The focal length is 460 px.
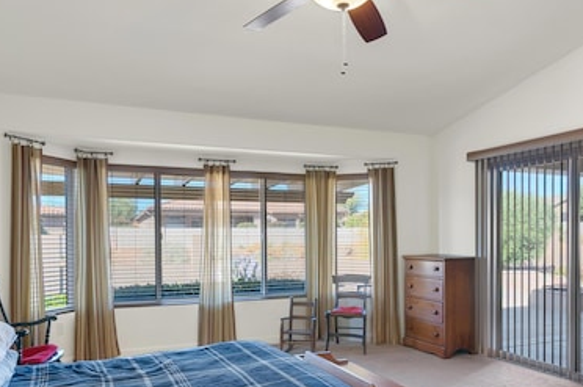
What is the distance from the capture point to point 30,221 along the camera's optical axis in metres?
4.04

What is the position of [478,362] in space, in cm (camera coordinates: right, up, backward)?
(191, -173, -450)

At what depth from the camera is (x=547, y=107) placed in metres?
4.31

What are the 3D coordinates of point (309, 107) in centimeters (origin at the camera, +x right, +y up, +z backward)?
(19, 86, -482)

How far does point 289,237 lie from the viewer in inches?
221

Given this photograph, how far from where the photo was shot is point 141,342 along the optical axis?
15.4 ft

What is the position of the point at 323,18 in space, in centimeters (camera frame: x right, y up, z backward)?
(23, 126, -349)

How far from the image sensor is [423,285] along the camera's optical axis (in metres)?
5.02

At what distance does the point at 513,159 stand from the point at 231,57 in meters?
2.91

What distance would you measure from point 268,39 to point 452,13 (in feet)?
4.50

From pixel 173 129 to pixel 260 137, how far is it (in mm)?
927

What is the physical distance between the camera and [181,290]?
5.07 metres

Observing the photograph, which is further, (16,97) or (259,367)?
(16,97)

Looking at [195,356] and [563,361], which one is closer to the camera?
[195,356]

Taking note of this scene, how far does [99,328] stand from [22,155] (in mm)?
1723

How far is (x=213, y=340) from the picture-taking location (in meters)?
4.83

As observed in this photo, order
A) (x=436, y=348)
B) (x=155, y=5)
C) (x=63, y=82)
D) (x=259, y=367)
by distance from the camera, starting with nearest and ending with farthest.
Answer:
(x=259, y=367)
(x=155, y=5)
(x=63, y=82)
(x=436, y=348)

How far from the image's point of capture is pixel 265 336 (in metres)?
5.21

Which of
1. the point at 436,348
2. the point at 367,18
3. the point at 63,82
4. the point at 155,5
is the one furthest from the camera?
the point at 436,348

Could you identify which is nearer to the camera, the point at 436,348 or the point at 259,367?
the point at 259,367

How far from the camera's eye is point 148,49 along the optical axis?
12.0 feet

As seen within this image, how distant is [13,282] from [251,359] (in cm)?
264

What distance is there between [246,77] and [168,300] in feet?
8.26
